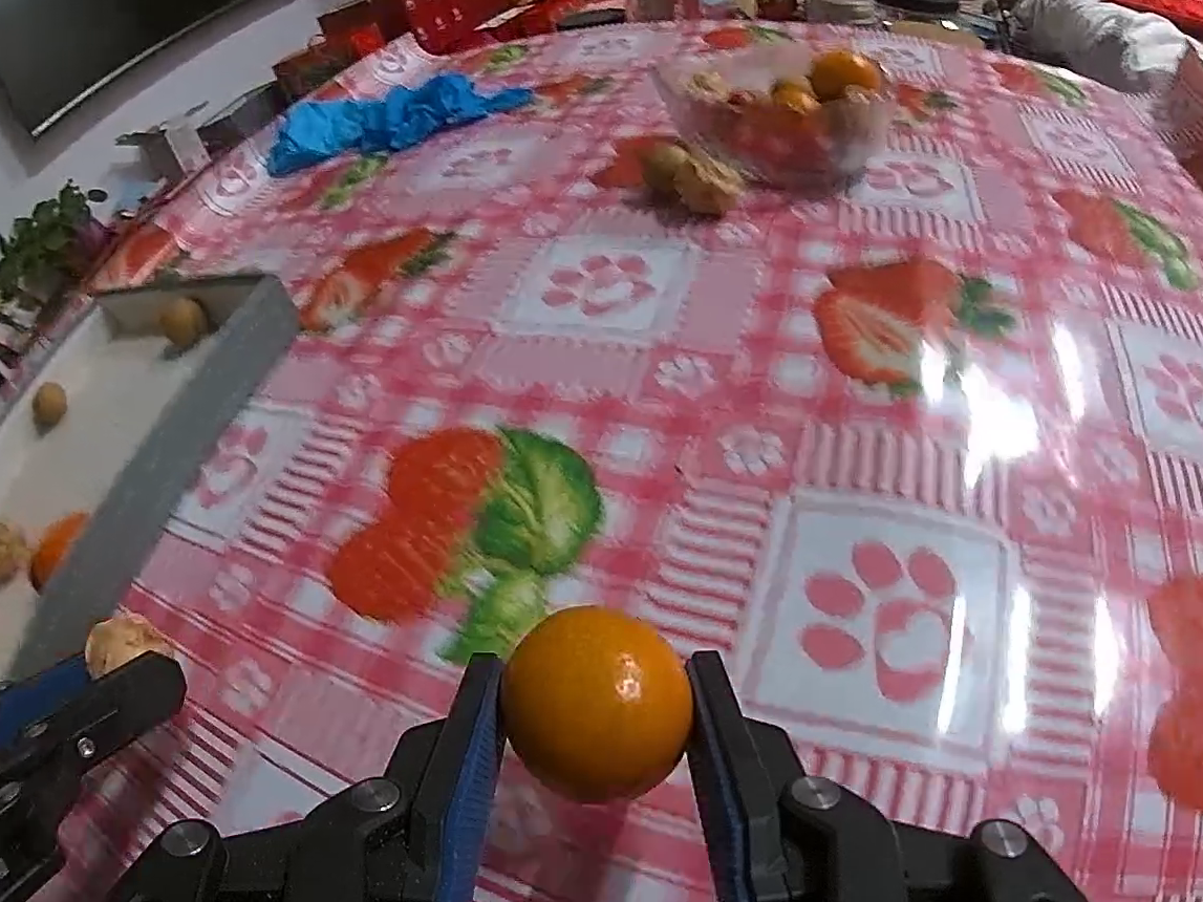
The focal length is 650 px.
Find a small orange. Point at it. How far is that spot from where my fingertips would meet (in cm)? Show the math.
Where the fingertips would meet: at (596, 689), depth: about 12.9 cm
Small orange: at (596, 703), depth: about 9.6 cm
Ahead = object depth - fingertip depth = 9.6 - 12.9 = -3.3 cm
Right of the fingertips: about 0.0 cm
Down from the fingertips: about -0.7 cm
Straight-line distance = sqrt(ahead^2 + right^2 + down^2) = sqrt((-3.3)^2 + 0.0^2 + (-0.7)^2) = 3.4 cm
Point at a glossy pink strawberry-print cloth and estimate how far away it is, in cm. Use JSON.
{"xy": [871, 446], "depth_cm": 18.6}
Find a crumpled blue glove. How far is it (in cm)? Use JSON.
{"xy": [381, 121], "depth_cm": 43.3}
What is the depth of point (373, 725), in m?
0.166
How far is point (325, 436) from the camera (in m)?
0.239
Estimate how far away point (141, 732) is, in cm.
13.0
